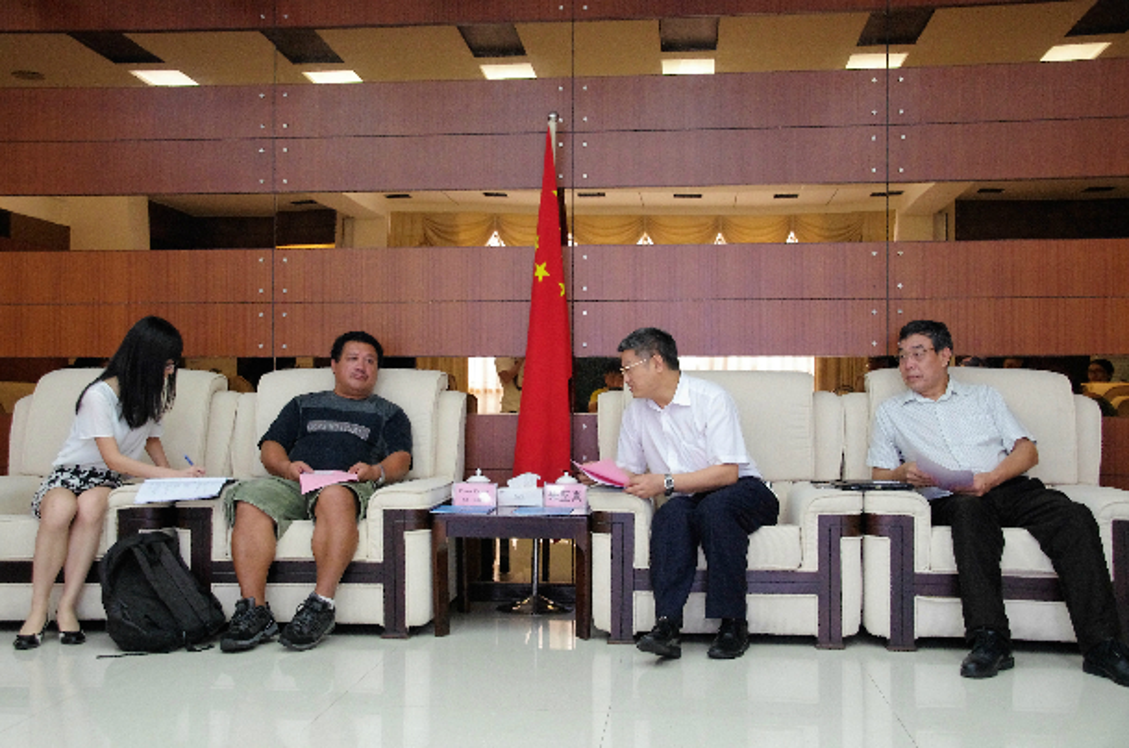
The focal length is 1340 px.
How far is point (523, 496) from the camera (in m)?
5.376
